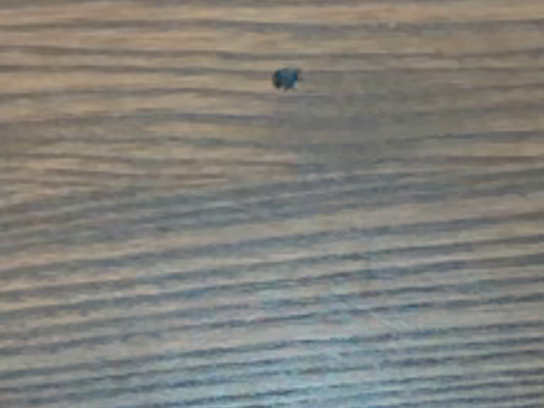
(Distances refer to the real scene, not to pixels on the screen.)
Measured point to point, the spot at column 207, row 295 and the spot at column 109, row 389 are 1.0 in apart.
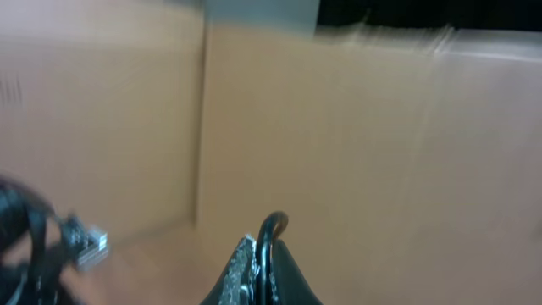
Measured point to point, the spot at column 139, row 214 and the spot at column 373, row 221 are 31.5 in apart.
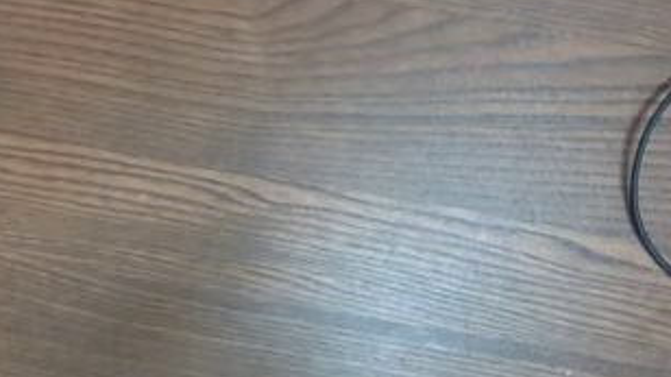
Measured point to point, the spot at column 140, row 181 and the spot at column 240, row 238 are 2.7 in apart.
